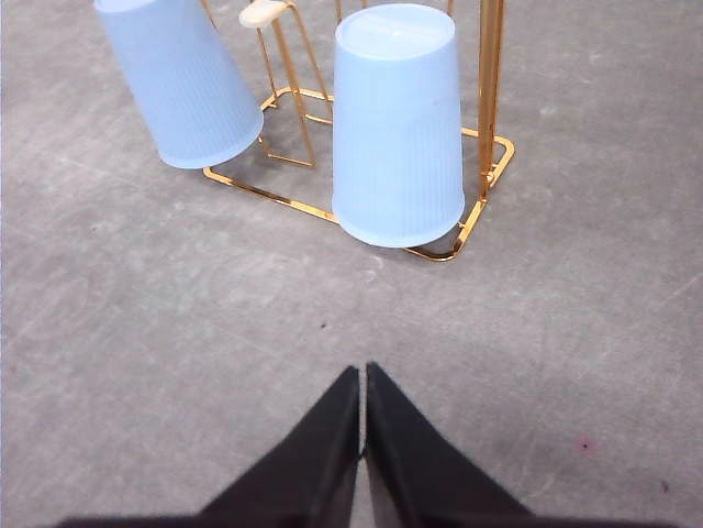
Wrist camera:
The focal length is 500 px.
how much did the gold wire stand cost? i can't tell what it cost from a photo.
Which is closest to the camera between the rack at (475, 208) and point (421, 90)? That's point (421, 90).
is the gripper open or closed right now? pretty much closed
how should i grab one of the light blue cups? gently by its sides, without squeezing hard
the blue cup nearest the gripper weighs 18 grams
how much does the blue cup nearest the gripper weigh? it weighs 18 grams.
